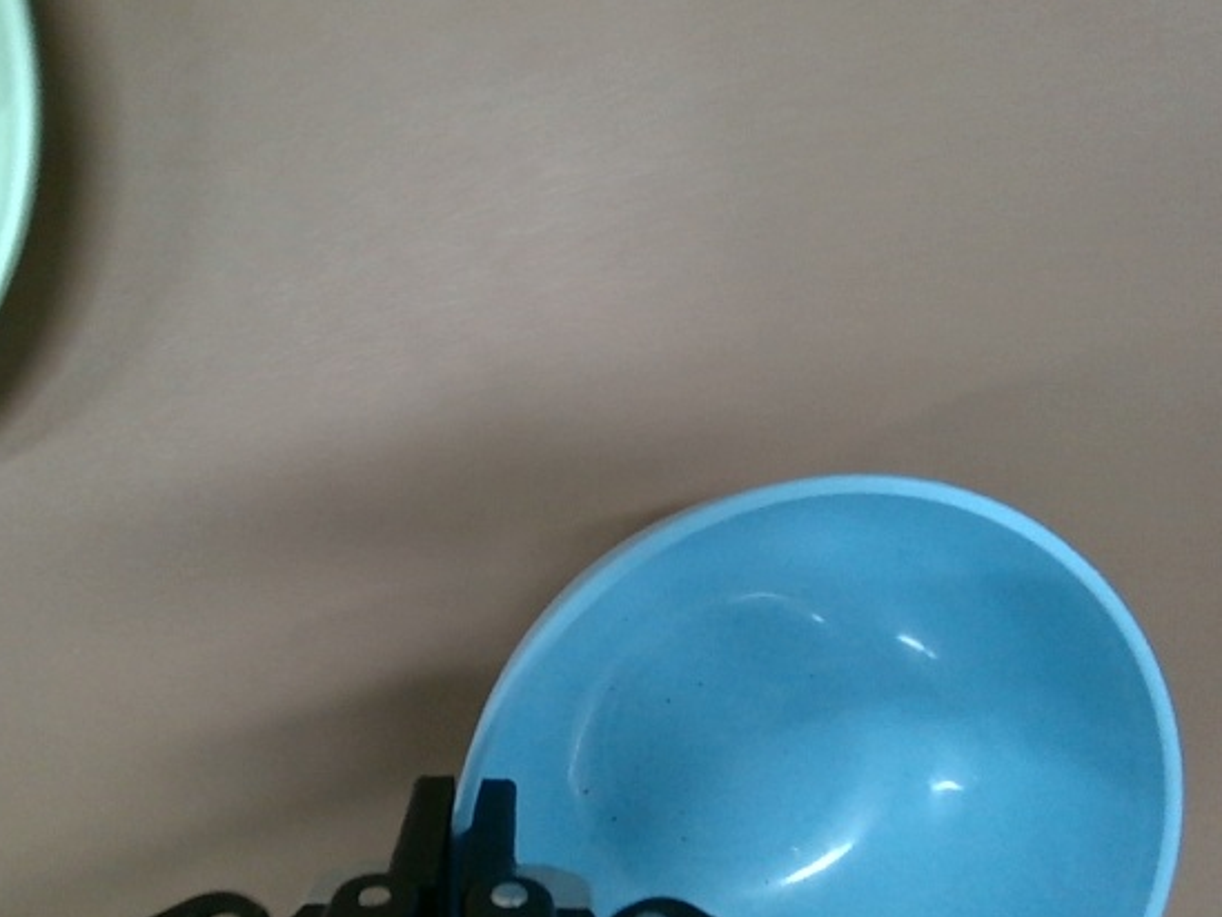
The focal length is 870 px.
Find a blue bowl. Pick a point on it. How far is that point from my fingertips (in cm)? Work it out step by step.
Where the fingertips would meet: pixel (462, 832), depth ≈ 16.4 cm
Blue bowl: pixel (853, 717), depth ≈ 18.5 cm
Forward = object depth − fingertip depth = 18.5 − 16.4 = 2.1 cm
Right of the fingertips ≈ 8.3 cm
Down from the fingertips ≈ -1.7 cm
Distance = √(forward² + right² + down²) = √(2.1² + 8.3² + (-1.7)²) = 8.7 cm
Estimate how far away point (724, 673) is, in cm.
18.7
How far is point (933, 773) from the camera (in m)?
0.179
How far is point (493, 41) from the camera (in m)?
0.204
